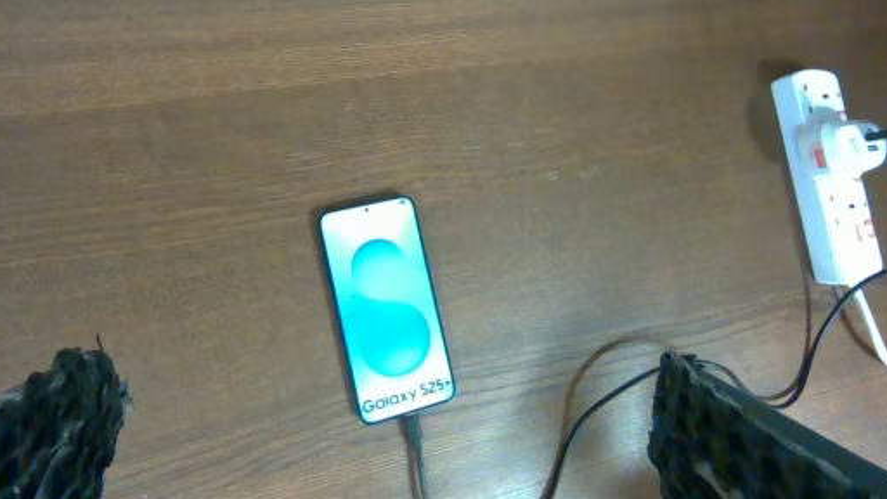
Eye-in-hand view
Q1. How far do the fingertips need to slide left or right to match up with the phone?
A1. Estimate: 0.8 centimeters left.

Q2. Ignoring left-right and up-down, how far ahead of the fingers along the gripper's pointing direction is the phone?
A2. Approx. 26.7 centimeters.

